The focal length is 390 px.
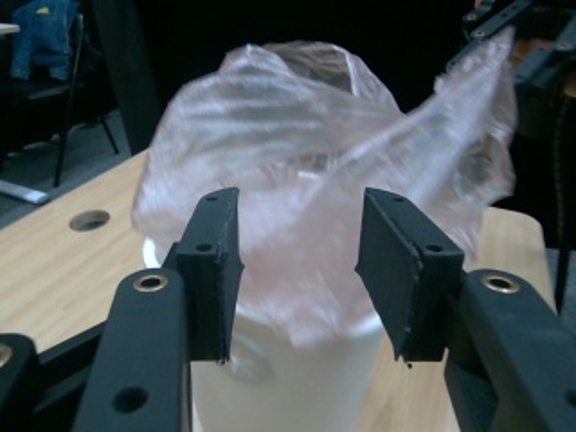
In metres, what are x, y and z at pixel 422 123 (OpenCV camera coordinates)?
(0.059, -0.041, 0.174)

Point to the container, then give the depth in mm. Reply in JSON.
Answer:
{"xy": [294, 378], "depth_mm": 173}

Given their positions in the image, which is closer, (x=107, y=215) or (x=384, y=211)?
(x=384, y=211)

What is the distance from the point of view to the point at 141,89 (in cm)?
144.5

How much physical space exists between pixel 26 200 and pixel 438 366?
1.934 meters

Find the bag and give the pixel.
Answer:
[312, 171]

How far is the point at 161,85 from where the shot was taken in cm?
145.4

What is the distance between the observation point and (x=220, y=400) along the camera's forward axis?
0.201 metres

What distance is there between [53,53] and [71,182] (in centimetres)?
65.3

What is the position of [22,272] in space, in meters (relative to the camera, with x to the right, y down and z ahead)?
(-0.282, 0.060, 0.400)

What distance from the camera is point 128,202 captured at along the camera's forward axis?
1.724ft

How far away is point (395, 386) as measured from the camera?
0.304 metres

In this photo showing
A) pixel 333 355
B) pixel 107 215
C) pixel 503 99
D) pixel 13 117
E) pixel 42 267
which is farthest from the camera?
pixel 13 117

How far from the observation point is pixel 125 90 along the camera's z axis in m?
1.458

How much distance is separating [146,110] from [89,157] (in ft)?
2.780

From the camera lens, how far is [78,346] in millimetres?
65

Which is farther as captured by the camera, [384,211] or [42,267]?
[42,267]

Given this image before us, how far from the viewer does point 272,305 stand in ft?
0.473

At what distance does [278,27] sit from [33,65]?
1500 mm
